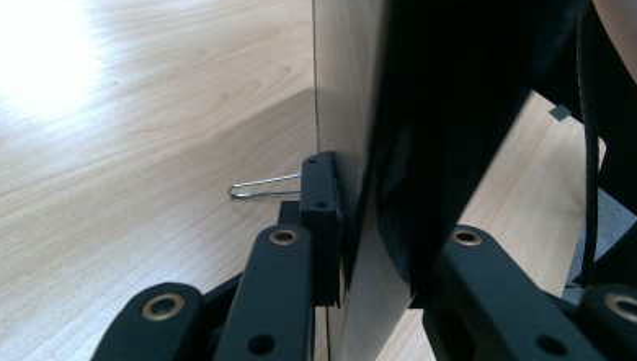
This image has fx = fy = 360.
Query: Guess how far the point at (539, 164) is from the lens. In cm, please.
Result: 42.7 cm
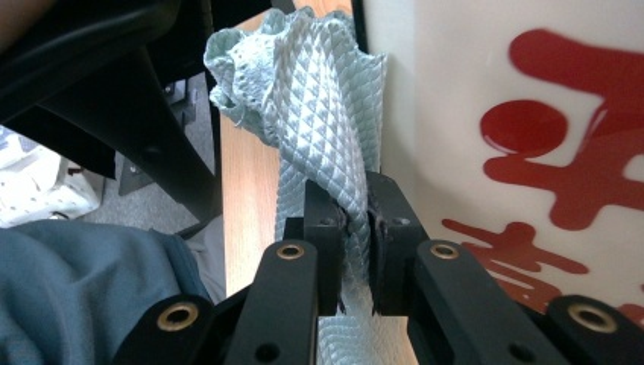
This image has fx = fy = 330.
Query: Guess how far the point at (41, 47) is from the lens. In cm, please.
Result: 21.1 cm
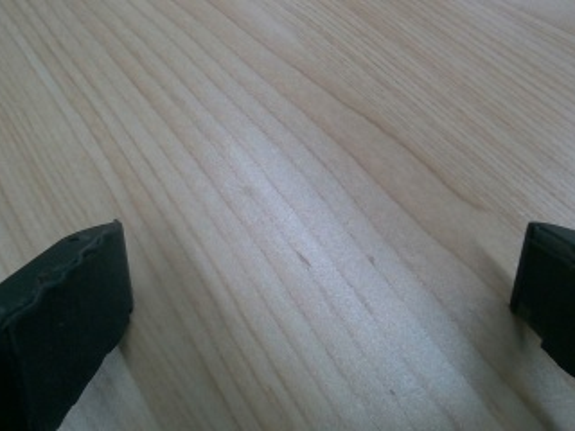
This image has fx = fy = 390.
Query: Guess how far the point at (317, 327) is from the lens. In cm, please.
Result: 9.3 cm
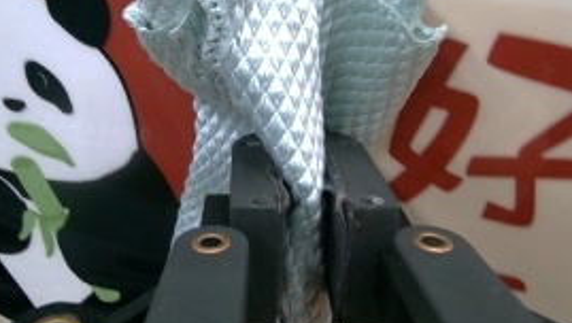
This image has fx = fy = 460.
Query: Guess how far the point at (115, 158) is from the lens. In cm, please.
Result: 13.6 cm
